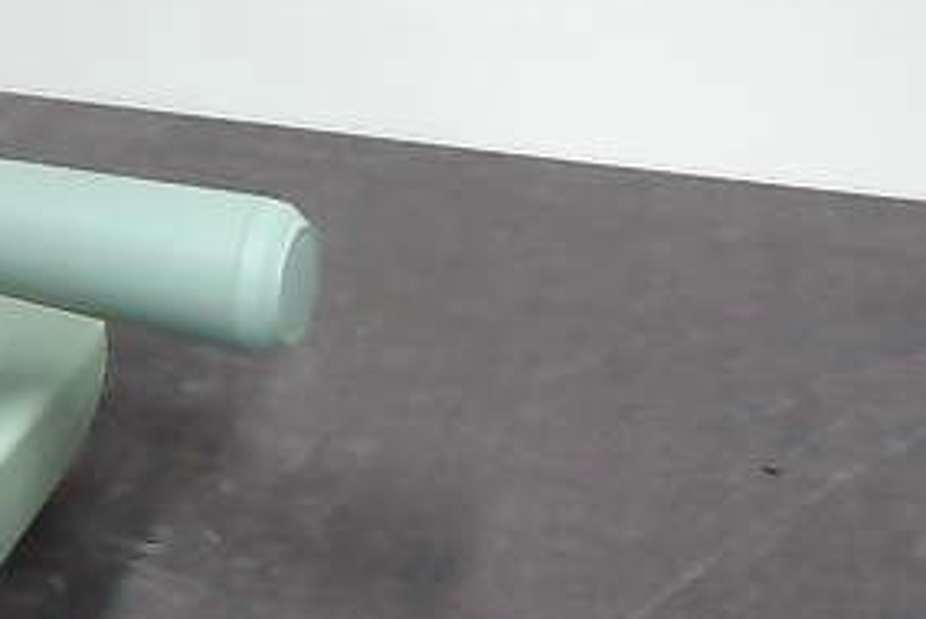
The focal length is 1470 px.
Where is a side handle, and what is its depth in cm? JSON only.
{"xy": [122, 250], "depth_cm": 29.2}
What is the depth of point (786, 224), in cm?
68.0
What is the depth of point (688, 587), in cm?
40.8
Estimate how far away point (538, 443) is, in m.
0.473
